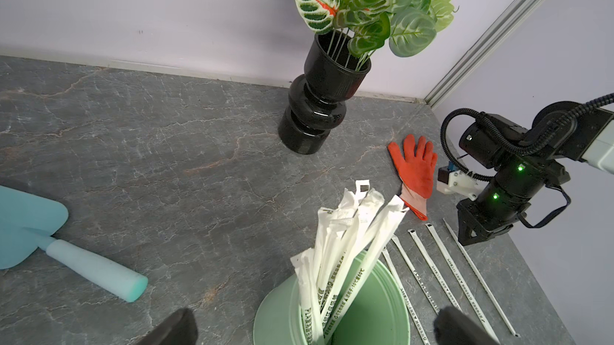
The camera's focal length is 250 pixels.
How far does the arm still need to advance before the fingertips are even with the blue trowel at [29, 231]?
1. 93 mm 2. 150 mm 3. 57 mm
2.

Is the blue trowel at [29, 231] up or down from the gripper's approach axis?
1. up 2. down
2.

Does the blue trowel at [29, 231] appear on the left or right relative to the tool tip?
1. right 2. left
2.

